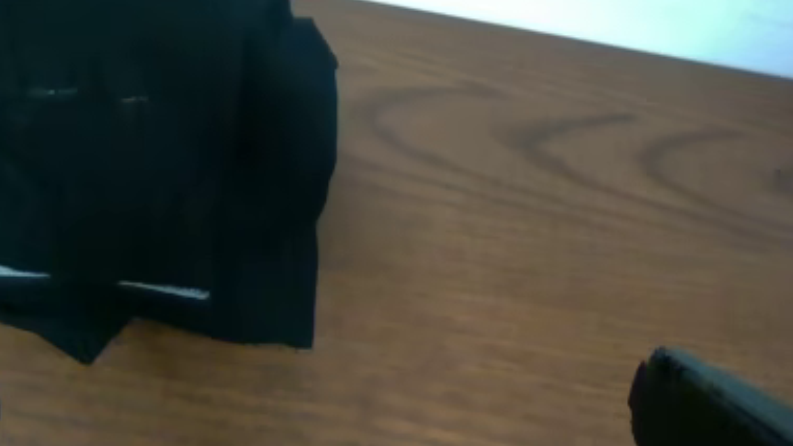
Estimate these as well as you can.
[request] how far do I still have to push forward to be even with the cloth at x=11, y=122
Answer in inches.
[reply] 9.7 inches
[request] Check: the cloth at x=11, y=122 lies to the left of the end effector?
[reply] yes
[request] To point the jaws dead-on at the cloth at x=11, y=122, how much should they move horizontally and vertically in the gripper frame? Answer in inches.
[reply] left: 6.2 inches, then down: 2.7 inches
